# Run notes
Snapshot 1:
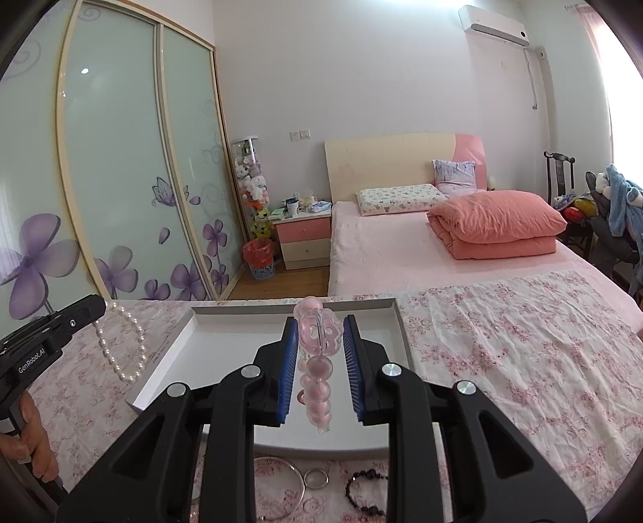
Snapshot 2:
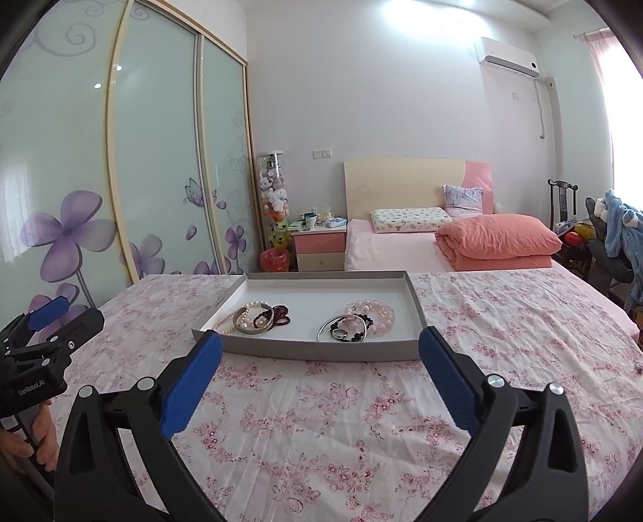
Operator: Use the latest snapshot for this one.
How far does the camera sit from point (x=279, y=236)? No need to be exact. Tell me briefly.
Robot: The depth of point (x=279, y=236) is 2.26 meters.
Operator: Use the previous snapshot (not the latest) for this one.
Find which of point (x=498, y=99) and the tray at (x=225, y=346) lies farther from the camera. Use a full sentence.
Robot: From the camera's viewpoint, the farther of point (x=498, y=99) and the tray at (x=225, y=346) is point (x=498, y=99).
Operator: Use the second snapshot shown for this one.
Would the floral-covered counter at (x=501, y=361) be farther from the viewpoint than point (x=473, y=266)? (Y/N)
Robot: N.
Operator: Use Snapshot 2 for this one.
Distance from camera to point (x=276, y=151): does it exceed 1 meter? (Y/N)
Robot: Y.
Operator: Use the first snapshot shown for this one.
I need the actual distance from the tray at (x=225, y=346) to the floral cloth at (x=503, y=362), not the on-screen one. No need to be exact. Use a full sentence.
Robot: The straight-line distance between the tray at (x=225, y=346) and the floral cloth at (x=503, y=362) is 0.37 meters.
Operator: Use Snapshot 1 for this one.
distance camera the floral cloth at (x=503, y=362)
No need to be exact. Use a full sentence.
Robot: The distance from the camera to the floral cloth at (x=503, y=362) comes out to 0.22 meters.
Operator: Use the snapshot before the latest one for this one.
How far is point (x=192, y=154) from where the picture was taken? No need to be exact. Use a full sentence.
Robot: From where the picture was taken, point (x=192, y=154) is about 1.50 meters away.
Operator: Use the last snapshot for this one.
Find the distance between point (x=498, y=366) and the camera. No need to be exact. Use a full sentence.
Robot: From where the picture was taken, point (x=498, y=366) is about 0.23 meters away.
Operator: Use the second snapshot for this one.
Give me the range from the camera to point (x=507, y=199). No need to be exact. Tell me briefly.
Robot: The depth of point (x=507, y=199) is 2.03 meters.
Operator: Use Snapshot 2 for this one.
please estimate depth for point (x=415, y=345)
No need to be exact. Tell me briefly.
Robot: Point (x=415, y=345) lies at roughly 0.26 meters from the camera.
